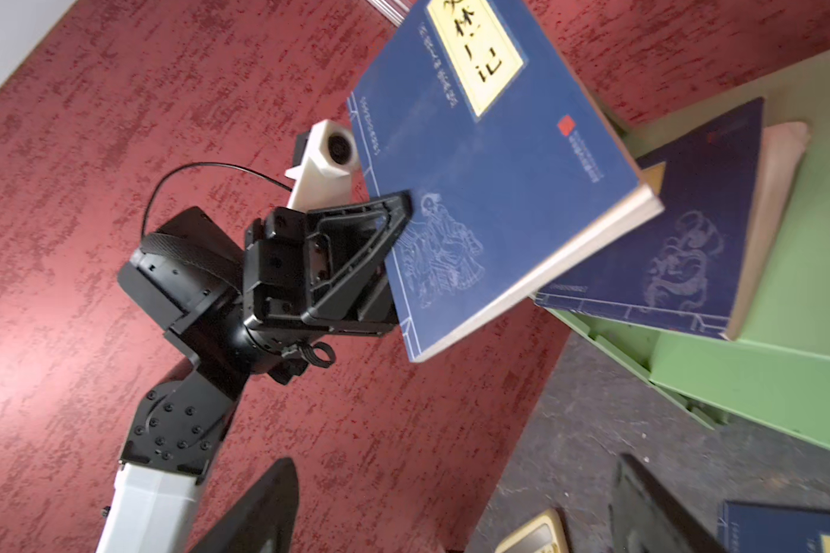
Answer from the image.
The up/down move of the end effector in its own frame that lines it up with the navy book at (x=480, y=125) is 5.2 cm up.
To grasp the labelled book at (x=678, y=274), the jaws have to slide right.
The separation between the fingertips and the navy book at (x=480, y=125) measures 14.5 cm.
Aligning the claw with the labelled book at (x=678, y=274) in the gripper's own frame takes 14.4 cm right and 3.4 cm down.
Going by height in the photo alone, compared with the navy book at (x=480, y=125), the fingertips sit lower.
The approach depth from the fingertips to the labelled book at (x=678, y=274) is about 15.1 cm.
